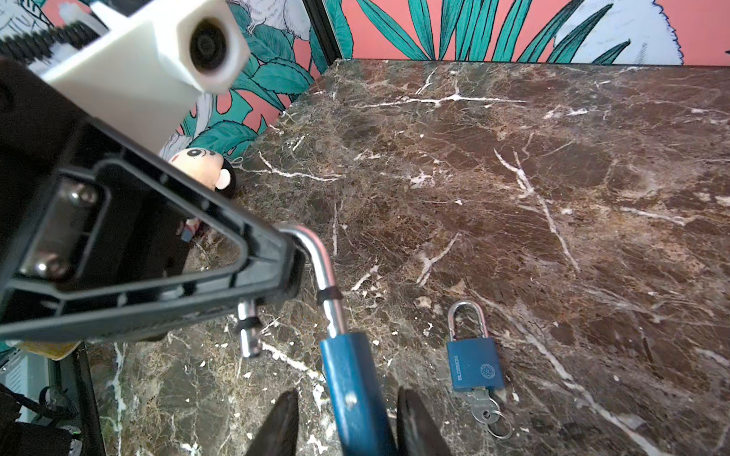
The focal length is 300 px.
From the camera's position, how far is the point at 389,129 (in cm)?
48.4

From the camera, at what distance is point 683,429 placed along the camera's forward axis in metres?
0.198

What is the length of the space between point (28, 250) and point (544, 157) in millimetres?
411

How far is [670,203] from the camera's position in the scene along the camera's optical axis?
28.2 centimetres

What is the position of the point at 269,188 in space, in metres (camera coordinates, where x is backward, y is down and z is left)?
(-0.500, -0.060, 0.164)

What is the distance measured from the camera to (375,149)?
1.531ft

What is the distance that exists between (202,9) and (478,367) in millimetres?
268

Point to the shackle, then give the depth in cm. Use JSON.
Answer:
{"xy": [328, 276], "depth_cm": 9.0}

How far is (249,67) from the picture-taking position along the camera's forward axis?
629 mm

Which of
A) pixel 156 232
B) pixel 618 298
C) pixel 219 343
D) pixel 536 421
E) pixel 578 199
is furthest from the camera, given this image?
pixel 219 343

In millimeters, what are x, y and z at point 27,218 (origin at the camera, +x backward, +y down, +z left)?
(-80, -3, 98)

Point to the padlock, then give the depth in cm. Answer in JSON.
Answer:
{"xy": [356, 403], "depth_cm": 7.9}

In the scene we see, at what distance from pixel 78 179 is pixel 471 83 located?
50.7 cm

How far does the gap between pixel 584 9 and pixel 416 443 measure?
540mm

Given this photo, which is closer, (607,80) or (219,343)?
(219,343)

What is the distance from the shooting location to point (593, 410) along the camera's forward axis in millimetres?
215

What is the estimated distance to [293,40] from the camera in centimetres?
68.3

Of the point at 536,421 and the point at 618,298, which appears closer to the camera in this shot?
the point at 536,421

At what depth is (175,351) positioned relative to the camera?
0.363 m
